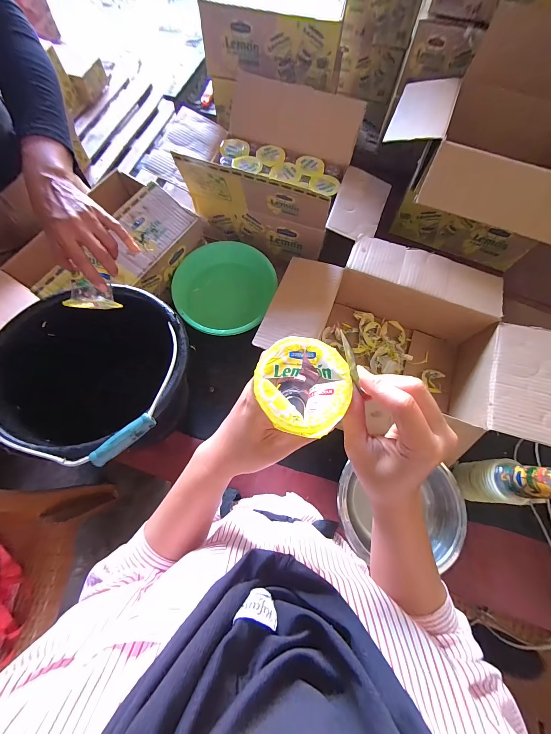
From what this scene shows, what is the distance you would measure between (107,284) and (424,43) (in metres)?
0.92

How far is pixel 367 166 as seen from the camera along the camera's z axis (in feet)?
2.70

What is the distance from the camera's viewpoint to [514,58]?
1.976 feet

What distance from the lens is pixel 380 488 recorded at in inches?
8.04

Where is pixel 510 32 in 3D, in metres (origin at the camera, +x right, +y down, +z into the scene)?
(0.492, -0.700, 0.580)

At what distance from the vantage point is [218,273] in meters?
0.66

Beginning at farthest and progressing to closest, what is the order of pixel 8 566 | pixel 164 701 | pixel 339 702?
pixel 8 566 → pixel 339 702 → pixel 164 701

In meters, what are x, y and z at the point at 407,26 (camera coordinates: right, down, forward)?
(0.383, -0.982, 0.803)

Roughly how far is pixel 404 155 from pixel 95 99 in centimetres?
228.8

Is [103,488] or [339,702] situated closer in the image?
[339,702]

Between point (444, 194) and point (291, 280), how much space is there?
0.33 metres

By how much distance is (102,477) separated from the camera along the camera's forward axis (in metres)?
1.16

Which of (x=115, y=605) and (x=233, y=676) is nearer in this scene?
(x=233, y=676)

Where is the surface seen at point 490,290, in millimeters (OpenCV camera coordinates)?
(458, -163, 586)

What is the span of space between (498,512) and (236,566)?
2.057 feet

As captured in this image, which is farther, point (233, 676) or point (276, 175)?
point (276, 175)

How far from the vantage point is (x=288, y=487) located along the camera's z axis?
0.56 metres

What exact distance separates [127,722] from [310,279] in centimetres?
59.1

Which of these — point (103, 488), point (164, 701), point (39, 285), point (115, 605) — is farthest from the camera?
point (103, 488)

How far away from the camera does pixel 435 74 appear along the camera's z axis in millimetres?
697

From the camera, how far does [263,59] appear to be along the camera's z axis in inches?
27.98

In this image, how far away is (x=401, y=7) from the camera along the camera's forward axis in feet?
2.56

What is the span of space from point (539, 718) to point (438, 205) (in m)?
1.20
